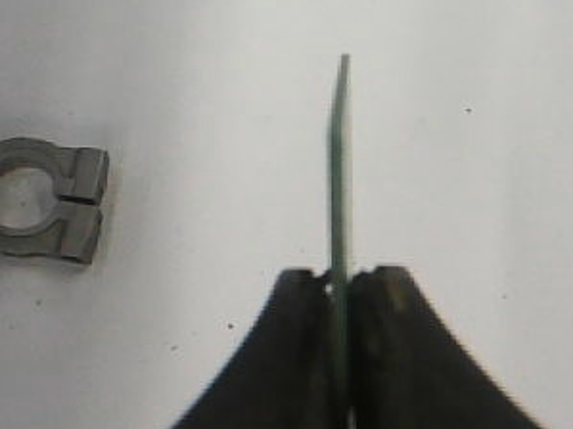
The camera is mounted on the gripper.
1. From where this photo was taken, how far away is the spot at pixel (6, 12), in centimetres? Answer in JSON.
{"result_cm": 36}
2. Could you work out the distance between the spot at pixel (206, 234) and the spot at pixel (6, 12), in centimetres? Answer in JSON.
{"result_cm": 12}
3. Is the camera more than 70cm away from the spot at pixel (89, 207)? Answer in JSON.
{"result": false}
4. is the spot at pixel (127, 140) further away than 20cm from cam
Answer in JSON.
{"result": true}
